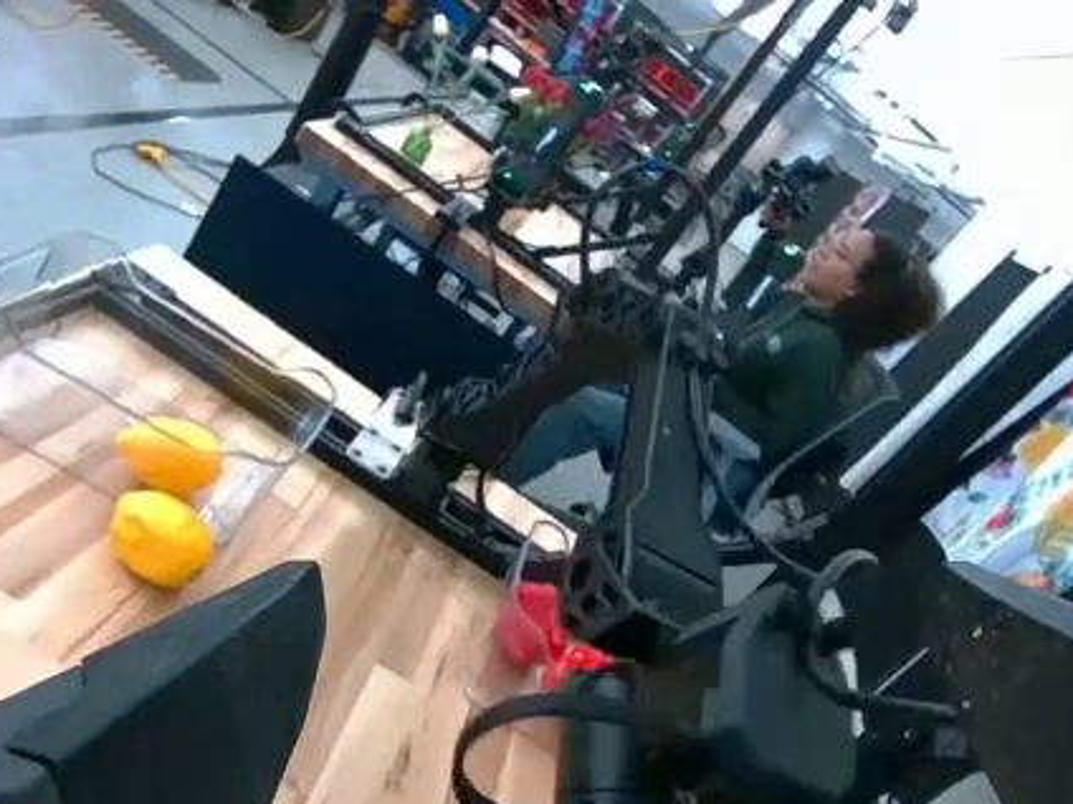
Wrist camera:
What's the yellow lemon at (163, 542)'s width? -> Something like 7.4 centimeters.
